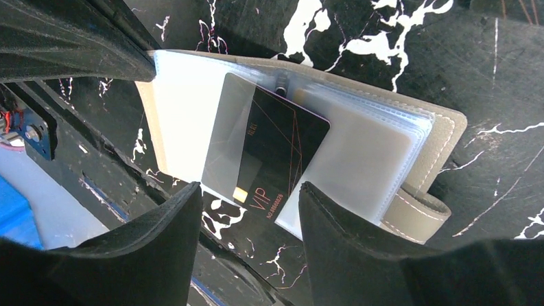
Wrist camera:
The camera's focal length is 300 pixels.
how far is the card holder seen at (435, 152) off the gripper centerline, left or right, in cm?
7.8 cm right.

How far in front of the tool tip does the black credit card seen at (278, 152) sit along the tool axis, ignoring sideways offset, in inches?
0.6 in.

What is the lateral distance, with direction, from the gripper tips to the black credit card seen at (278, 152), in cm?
1.5 cm right.

